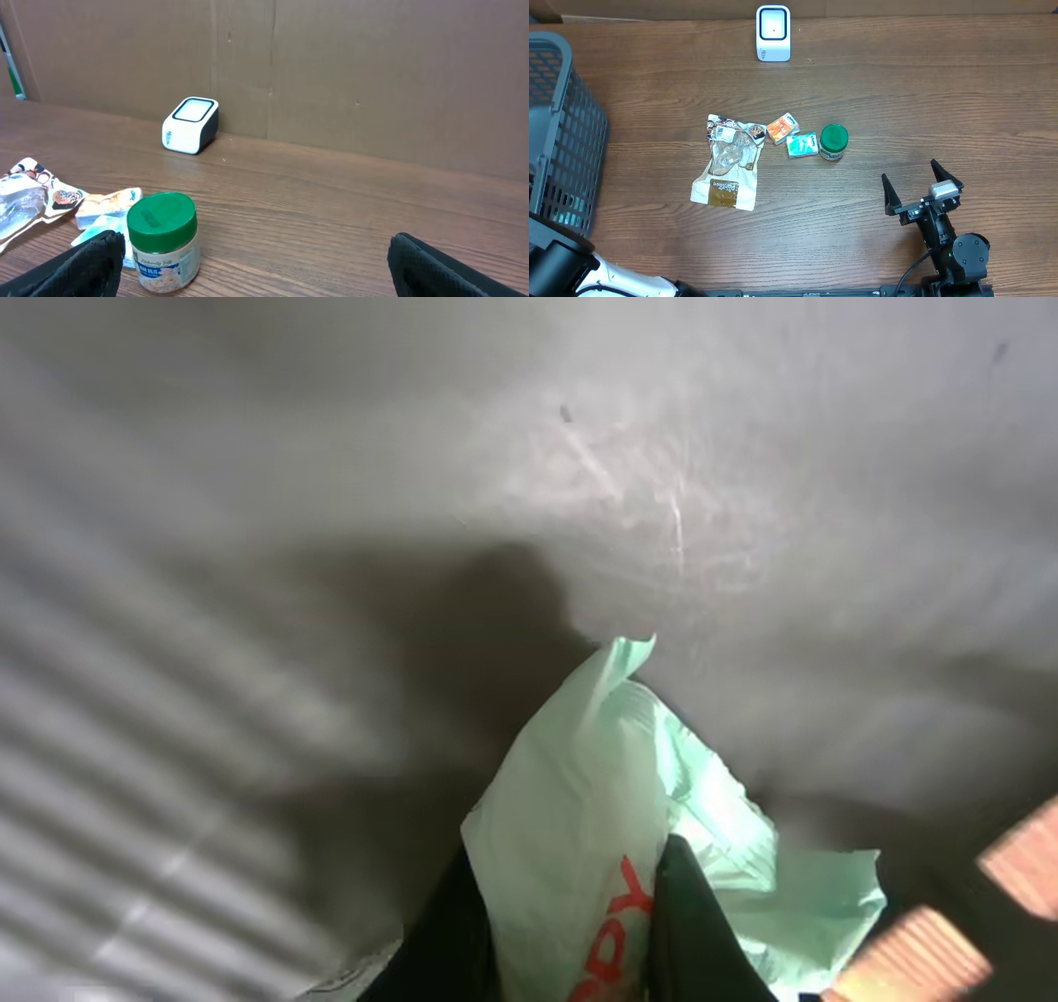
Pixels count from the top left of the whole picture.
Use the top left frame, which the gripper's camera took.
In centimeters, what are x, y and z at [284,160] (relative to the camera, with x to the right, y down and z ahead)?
(4.7, 2.6, 56.1)

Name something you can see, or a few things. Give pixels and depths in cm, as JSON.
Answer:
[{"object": "jar", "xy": [161, 242], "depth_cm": 23.9}, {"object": "scanner", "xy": [190, 125], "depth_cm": 54.6}]

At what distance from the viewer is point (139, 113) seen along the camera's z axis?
2.465 feet

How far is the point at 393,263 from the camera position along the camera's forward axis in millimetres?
93

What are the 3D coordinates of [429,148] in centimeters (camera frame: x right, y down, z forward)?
(34.9, 0.2, 55.4)

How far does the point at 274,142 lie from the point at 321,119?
123 mm

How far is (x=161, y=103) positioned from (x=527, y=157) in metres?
0.814

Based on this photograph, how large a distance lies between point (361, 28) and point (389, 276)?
428 mm

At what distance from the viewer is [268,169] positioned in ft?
1.698

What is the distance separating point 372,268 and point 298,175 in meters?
0.218

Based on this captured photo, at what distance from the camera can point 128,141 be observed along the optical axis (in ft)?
1.972

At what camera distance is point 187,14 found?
0.595m

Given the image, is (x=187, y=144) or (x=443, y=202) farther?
(x=187, y=144)

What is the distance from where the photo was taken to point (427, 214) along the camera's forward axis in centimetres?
41.7

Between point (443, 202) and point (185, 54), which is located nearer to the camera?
point (443, 202)

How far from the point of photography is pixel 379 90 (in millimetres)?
540

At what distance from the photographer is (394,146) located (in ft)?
1.887

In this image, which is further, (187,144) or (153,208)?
(187,144)
